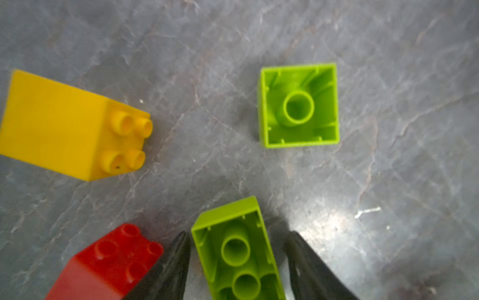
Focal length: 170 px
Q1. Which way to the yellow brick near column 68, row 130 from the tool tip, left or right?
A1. left

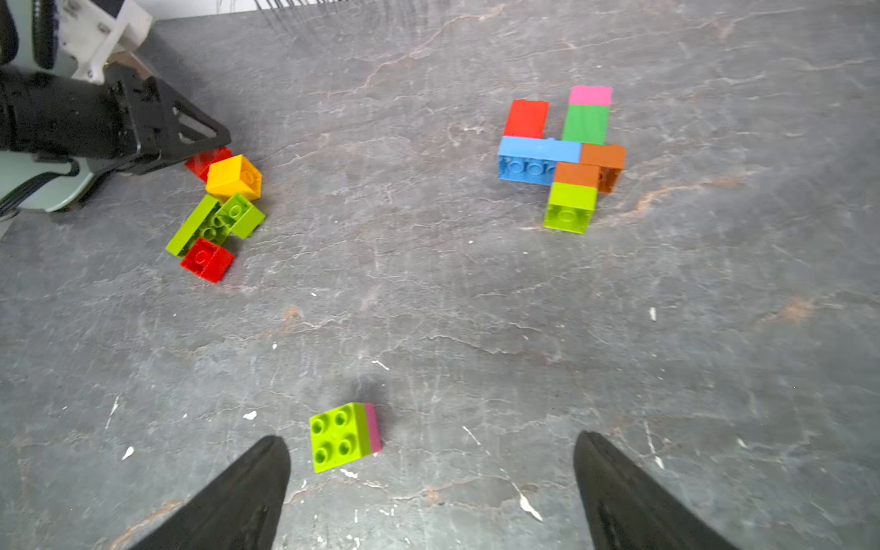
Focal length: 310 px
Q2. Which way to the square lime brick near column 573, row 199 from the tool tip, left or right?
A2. right

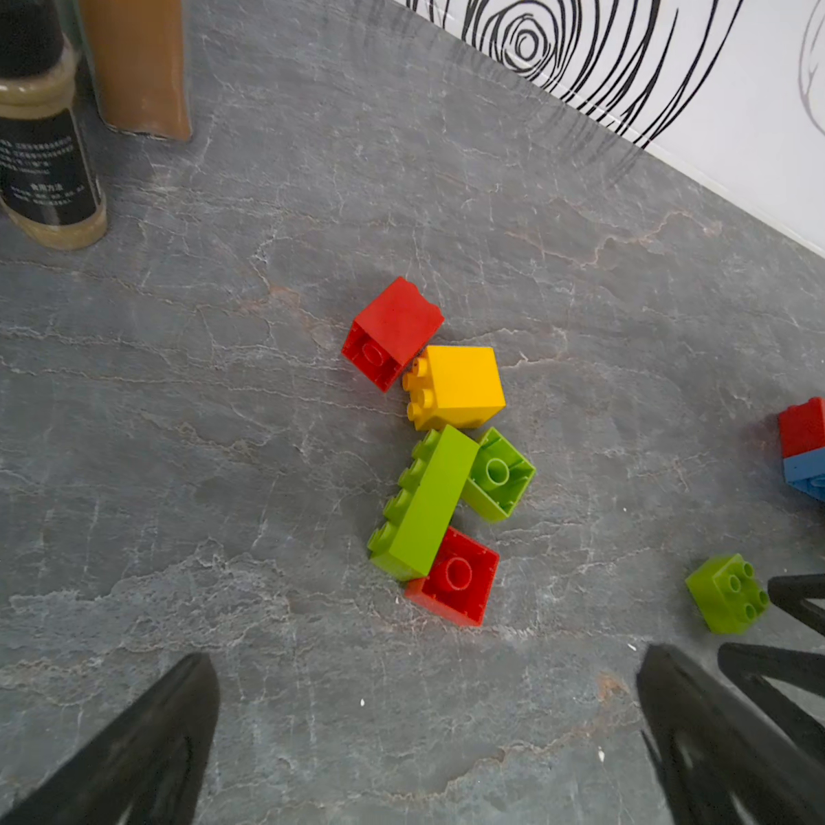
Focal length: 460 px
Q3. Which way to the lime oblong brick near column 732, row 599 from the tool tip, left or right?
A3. right

